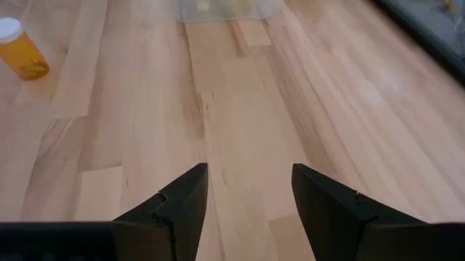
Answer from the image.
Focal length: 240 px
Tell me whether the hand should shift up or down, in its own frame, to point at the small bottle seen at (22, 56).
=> Up
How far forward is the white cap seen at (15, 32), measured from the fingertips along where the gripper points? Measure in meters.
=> About 0.211m
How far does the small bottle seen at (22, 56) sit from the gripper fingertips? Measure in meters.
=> About 0.361m
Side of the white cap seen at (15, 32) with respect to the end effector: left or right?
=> Left
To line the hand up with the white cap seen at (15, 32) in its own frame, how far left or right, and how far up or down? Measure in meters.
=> Left by 0.272m, then up by 0.069m
